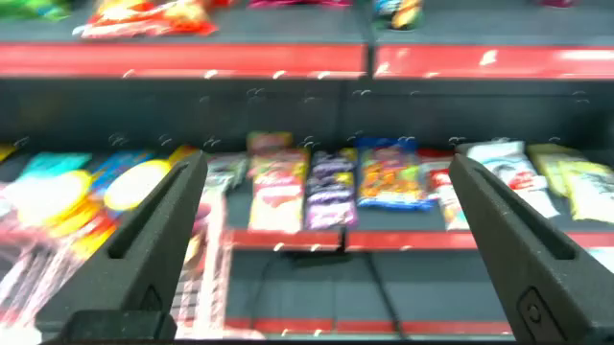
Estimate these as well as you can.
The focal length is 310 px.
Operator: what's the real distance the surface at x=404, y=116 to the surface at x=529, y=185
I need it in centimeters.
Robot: around 34.1 centimeters
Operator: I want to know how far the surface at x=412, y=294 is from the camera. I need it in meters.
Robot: around 1.023 meters
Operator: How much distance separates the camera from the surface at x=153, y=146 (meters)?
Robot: around 0.907 meters
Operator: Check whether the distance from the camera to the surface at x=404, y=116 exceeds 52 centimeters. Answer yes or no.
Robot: yes
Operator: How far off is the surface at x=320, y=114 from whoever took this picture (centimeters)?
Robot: around 83.0 centimeters
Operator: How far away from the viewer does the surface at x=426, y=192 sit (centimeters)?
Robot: around 74.5 centimeters
